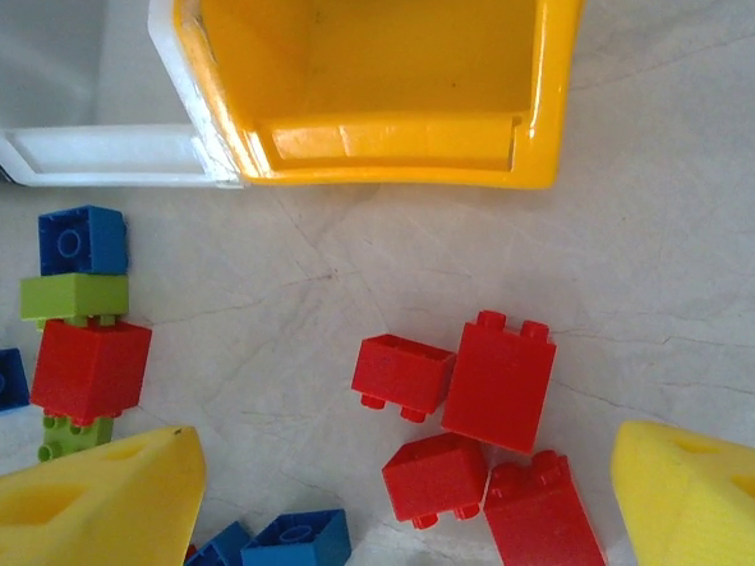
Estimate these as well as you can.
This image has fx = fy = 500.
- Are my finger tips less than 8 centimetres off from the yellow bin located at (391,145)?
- no
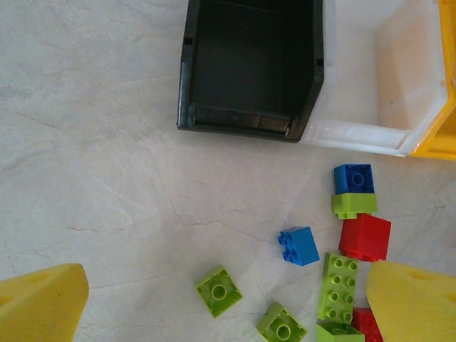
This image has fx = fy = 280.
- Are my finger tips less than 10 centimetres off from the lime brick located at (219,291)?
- no
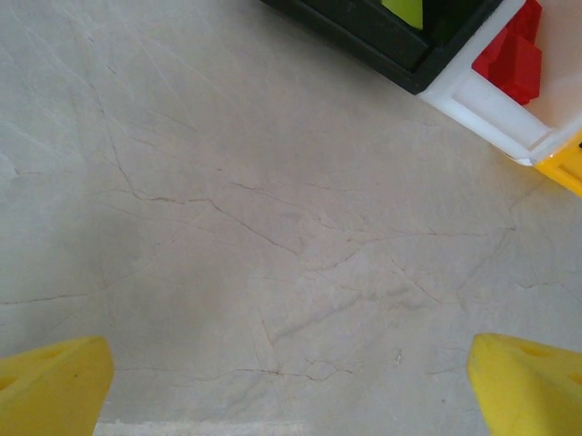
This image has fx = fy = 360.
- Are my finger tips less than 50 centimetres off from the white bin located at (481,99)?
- yes
